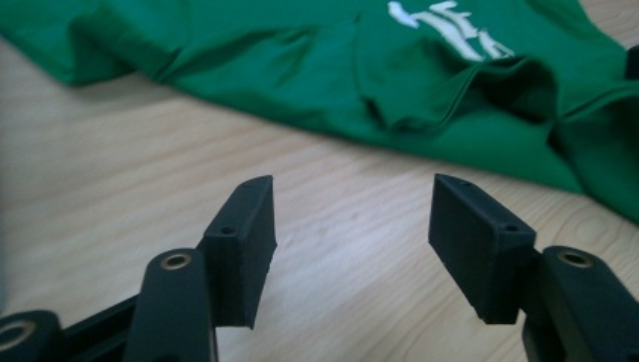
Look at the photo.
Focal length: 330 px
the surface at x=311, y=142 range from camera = 17.5 centimeters
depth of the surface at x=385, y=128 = 17.9 centimeters
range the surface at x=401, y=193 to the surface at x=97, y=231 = 13.9 centimeters
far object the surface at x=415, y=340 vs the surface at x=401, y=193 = the surface at x=401, y=193
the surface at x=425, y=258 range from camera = 15.0 centimeters
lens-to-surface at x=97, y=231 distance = 13.4 centimeters
